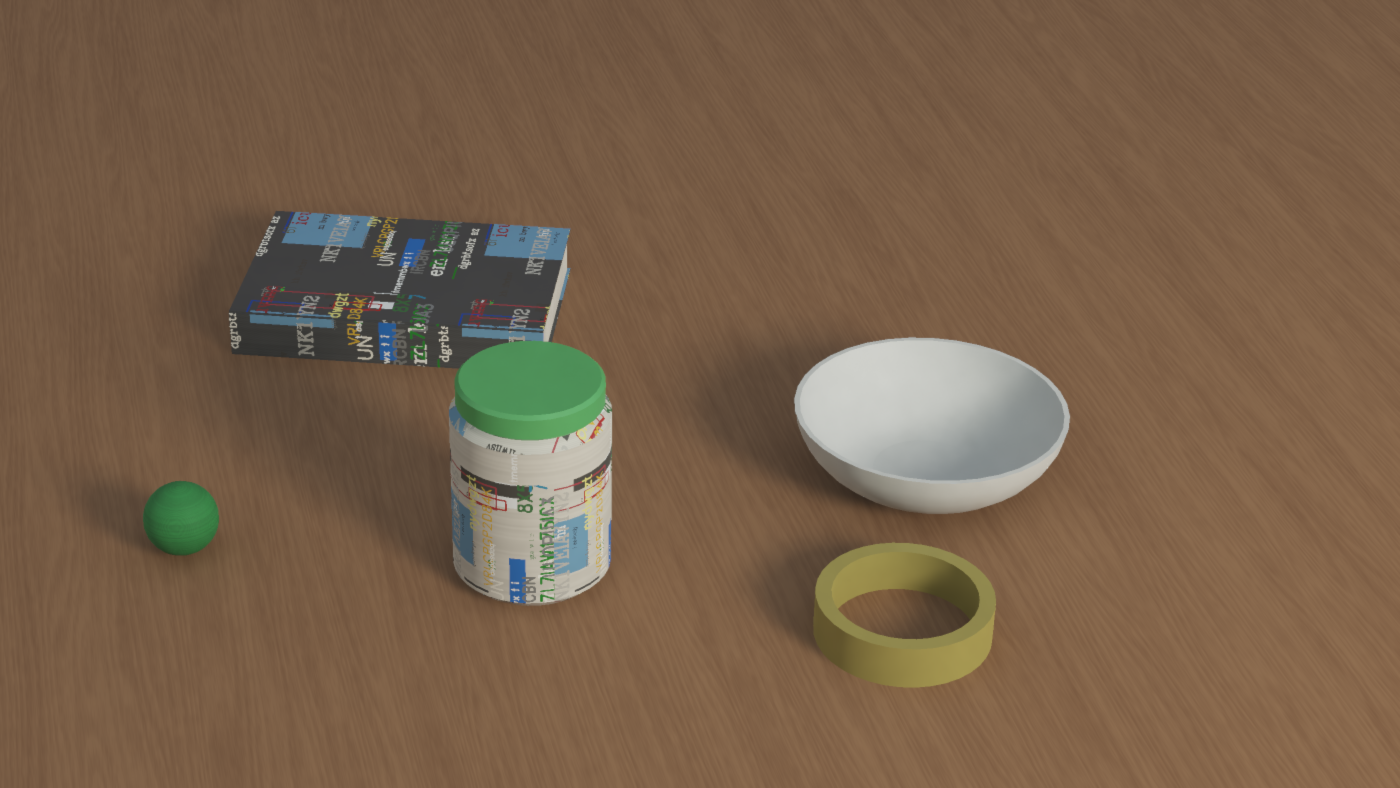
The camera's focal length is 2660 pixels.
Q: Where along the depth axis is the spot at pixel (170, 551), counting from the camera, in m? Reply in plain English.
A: The estimated depth of the spot at pixel (170, 551) from the camera is 1.40 metres.
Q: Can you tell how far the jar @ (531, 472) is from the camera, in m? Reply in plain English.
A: From where the picture was taken, the jar @ (531, 472) is about 1.34 metres away.
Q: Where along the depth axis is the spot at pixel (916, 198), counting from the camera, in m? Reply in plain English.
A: Seen from the camera, the spot at pixel (916, 198) lies at a depth of 1.79 metres.
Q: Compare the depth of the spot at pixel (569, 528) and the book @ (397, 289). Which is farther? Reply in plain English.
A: Between the spot at pixel (569, 528) and the book @ (397, 289), the more distant from the lens is the book @ (397, 289).
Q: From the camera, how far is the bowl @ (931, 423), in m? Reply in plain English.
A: The depth of the bowl @ (931, 423) is 1.54 metres.
